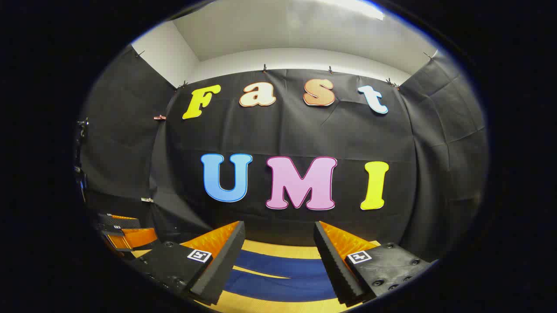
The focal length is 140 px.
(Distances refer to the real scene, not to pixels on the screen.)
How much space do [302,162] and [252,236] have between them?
1.998 ft

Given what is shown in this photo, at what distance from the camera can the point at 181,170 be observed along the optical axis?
84.1 cm

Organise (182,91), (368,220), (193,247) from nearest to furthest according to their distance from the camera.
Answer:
(193,247), (368,220), (182,91)

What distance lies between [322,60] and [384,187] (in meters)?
1.257

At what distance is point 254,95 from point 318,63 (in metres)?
0.683

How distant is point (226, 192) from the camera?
2.534ft

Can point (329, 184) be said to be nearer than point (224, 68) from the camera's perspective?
Yes

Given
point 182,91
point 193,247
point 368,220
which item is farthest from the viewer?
point 182,91

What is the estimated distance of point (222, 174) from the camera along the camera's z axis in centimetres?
79.4

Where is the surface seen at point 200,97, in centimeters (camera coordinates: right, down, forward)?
(-63.9, -55.5, 91.5)

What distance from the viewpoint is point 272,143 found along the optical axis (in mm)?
785

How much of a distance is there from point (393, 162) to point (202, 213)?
4.308 ft

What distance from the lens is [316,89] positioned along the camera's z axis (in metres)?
0.814

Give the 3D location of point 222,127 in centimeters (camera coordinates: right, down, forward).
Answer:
(-35.6, -21.4, 82.7)

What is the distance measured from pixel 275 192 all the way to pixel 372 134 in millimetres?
697

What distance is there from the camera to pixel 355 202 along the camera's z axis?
66.0cm

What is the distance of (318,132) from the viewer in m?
0.755

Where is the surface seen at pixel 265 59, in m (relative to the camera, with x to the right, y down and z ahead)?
(-0.120, -1.012, 0.987)

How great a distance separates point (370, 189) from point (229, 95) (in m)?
1.152

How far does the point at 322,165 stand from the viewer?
0.724m

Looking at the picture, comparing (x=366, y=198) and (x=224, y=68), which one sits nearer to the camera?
(x=366, y=198)

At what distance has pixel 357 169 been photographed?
687mm
